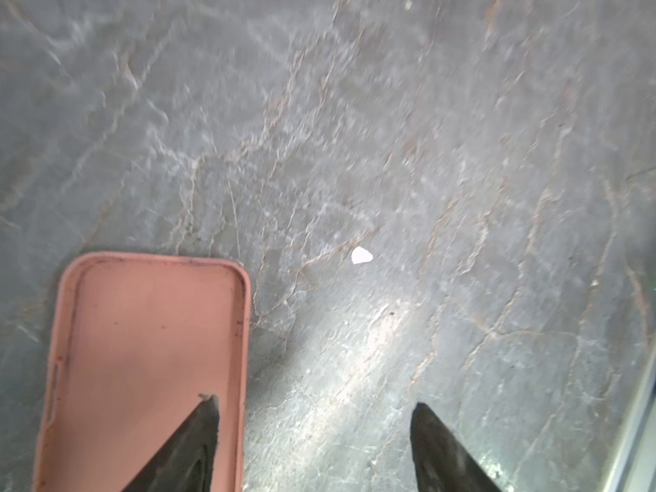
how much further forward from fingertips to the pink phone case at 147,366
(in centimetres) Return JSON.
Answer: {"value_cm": 3.2}
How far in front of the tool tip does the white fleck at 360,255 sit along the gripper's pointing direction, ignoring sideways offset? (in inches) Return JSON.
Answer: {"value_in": 3.3}
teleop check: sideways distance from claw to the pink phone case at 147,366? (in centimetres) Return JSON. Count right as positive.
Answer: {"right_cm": -7.3}
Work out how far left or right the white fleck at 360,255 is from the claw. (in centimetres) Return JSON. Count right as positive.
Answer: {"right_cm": 2.8}
